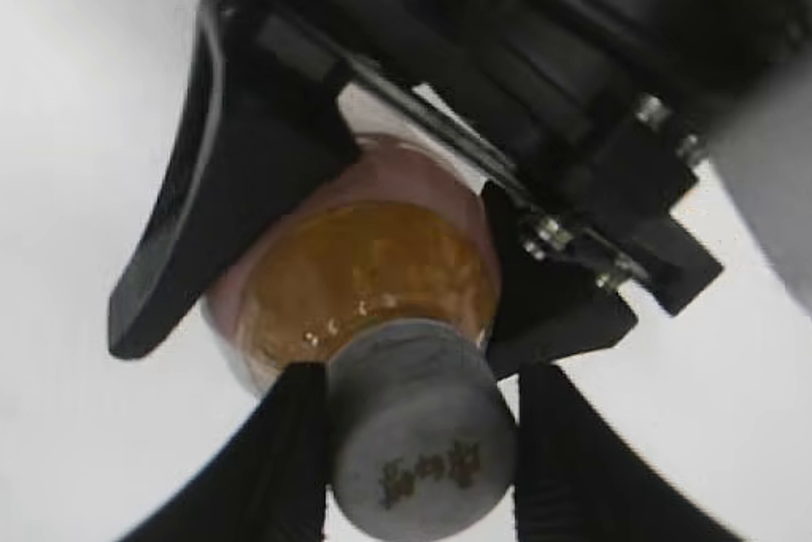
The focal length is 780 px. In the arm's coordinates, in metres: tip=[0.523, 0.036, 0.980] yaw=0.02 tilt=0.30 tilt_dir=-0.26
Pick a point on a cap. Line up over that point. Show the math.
Cap: pixel (421, 436)
Where the gripper would land: (425, 425)
Gap right in the picture ≈ -0.005 m
Gap up in the picture ≈ 0.009 m
Picture right, in the arm's axes = (cos(yaw), sin(yaw)) = (cos(0.02), sin(0.02)) = (1.000, 0.020)
Picture up, in the arm's axes = (-sin(yaw), cos(yaw)) = (-0.020, 1.000)
Move = gap right × picture right + gap up × picture up = -0.005 × (1.000, 0.020) + 0.009 × (-0.020, 1.000) = (-0.005, 0.009) m
Target = tip + move = (0.523, 0.036) + (-0.005, 0.009) = (0.518, 0.045) m
Length of the move = √((-0.005)² + 0.009²) = 0.010 m
Lined up before the move (within 0.02 m)? 0.010 < 0.02, so yes
